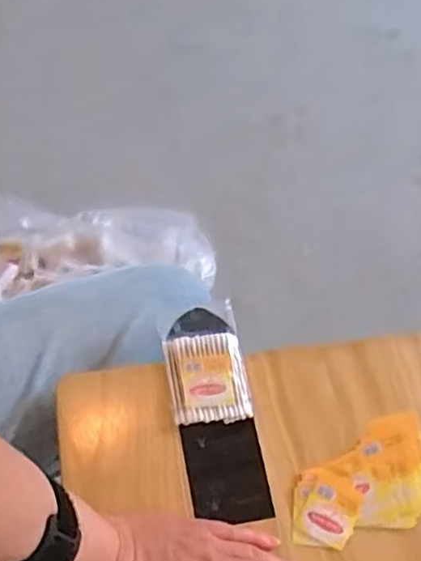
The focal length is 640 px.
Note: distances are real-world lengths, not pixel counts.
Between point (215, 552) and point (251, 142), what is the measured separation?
0.90m

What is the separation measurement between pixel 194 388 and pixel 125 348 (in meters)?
0.09

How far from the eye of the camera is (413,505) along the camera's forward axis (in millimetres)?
470

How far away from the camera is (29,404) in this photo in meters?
0.52

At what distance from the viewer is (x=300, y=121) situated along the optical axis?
1.24m

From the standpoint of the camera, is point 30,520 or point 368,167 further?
point 368,167

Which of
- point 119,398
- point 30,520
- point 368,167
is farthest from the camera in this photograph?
point 368,167

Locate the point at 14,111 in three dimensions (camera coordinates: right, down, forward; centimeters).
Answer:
(-41.2, -34.5, 142.0)

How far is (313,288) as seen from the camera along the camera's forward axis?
1.16 m

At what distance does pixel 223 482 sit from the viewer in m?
0.48

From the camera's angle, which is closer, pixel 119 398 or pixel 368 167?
pixel 119 398

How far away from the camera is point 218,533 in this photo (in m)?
0.45

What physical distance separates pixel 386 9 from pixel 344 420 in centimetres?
107.8

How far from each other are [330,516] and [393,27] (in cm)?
112.1

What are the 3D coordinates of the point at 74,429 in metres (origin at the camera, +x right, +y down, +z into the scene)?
(-0.109, 0.120, 0.499)

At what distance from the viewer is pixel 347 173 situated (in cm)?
121.7

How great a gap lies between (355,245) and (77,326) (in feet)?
2.42

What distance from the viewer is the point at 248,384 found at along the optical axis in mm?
516

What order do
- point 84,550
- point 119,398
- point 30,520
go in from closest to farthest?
point 30,520, point 84,550, point 119,398

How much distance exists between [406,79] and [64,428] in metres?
1.05

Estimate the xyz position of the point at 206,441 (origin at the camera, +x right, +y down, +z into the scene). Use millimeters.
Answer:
(-3, 129, 496)

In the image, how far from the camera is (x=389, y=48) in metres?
1.32
